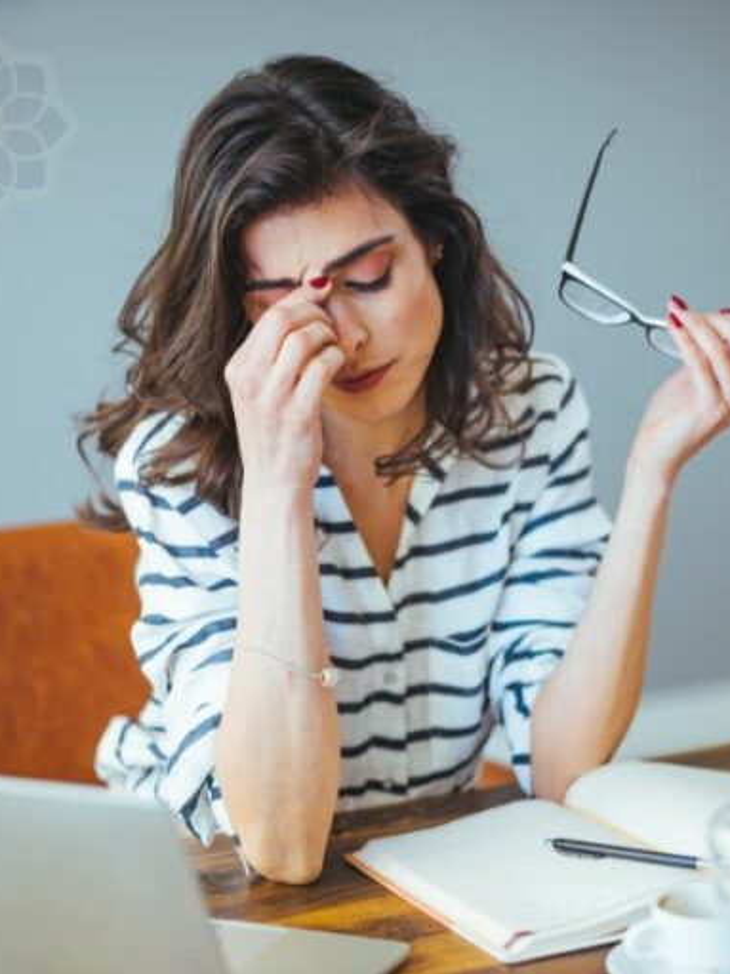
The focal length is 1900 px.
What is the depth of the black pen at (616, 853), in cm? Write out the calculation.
Edge pixels: (549, 844), (701, 864)
Actual span parallel to the image plane ≈ 11.5 cm
Apparent span = √((701 - 549)² + (864 - 844)²) = 153 px
Depth = focal length × actual span / apparent span = 1900 × 11.5 / 153 = 142.8 cm
